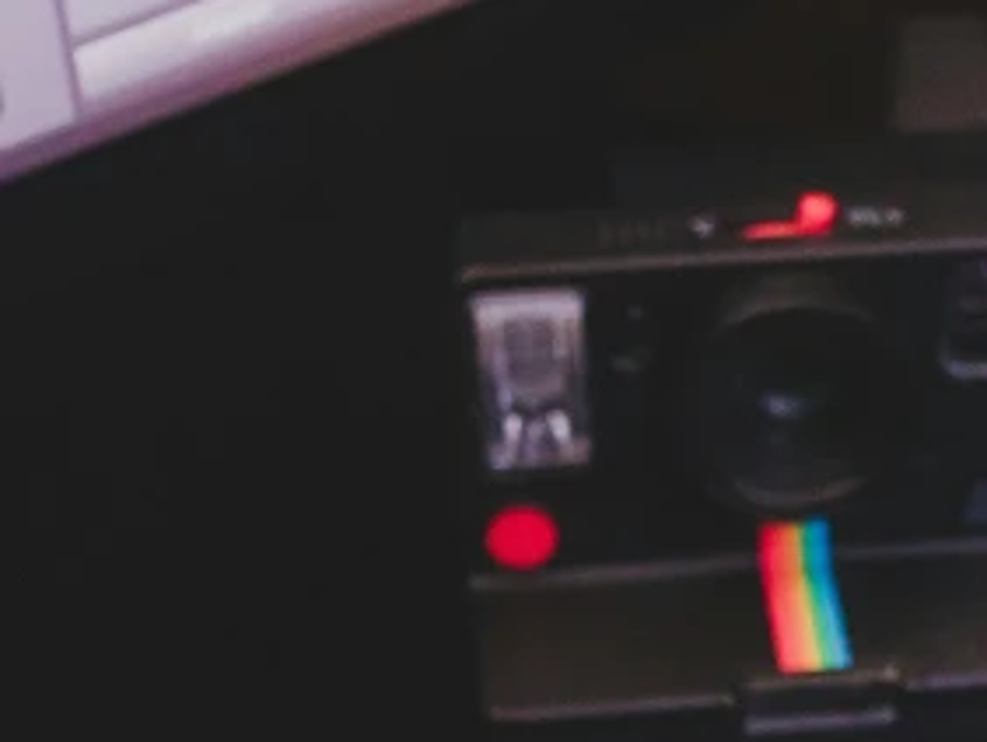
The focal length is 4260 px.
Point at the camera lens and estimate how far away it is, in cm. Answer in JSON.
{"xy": [792, 400], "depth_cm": 73.4}
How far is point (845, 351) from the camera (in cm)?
72.5
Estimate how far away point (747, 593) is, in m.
0.747
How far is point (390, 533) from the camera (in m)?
0.819
